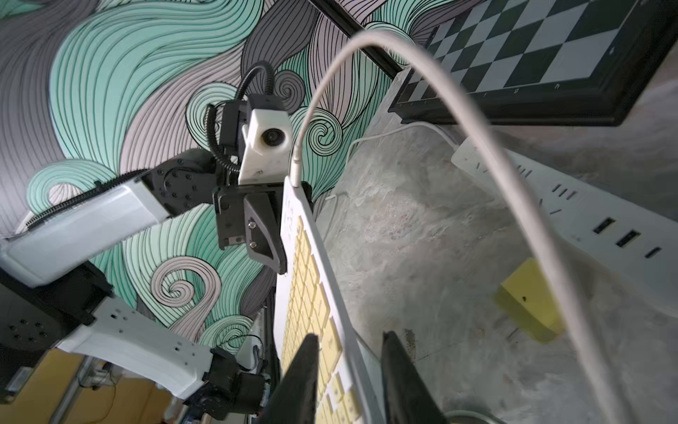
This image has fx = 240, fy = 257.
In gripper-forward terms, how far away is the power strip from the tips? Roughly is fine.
7 centimetres

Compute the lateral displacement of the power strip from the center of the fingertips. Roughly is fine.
right by 18 centimetres

